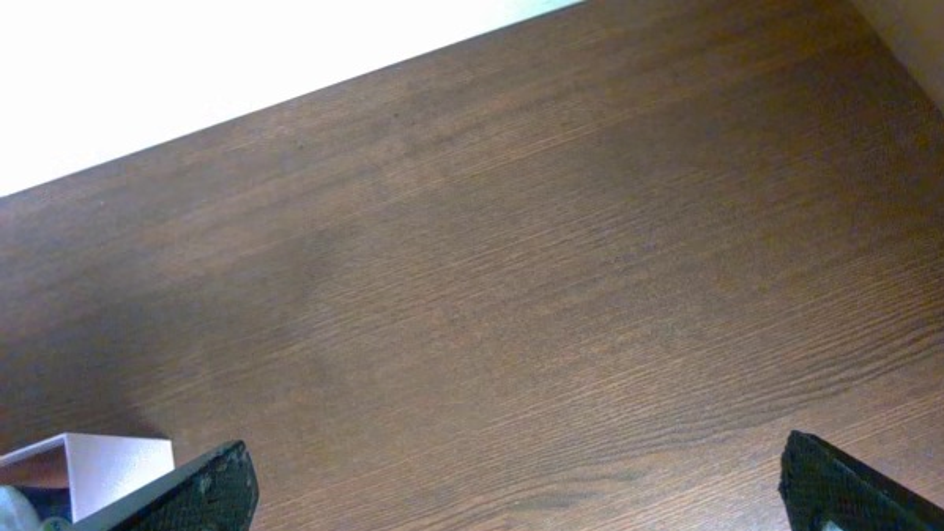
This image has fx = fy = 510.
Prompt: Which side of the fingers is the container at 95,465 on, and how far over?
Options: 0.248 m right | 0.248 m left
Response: 0.248 m left

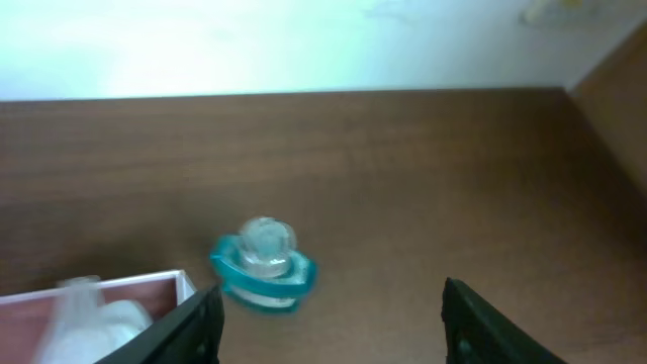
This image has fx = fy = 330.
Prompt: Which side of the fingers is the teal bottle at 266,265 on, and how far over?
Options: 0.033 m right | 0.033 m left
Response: 0.033 m left

